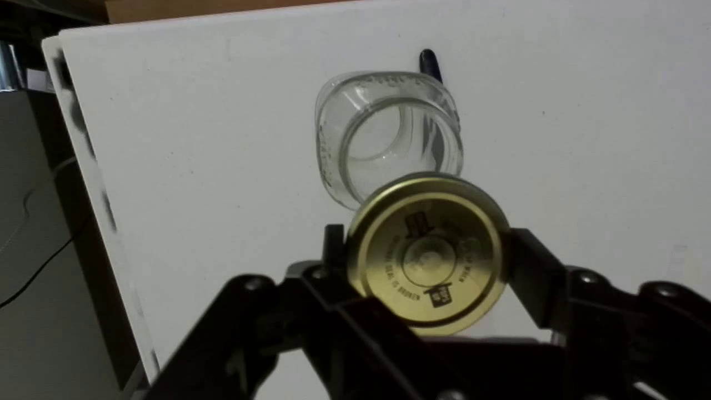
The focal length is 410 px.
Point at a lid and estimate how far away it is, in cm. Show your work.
Position in the image: (428, 225)
Edges: (365, 202), (499, 297)
Span in the image = sqrt((499 - 365)^2 + (297 - 202)^2) = 164 px
Real span ≈ 6.4 cm
Depth = focal length * real span / span in the image = 410 * 6.4 / 164 = 16.0 cm
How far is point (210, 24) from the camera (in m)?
0.331
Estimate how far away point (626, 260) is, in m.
0.425
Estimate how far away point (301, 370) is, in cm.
43.6
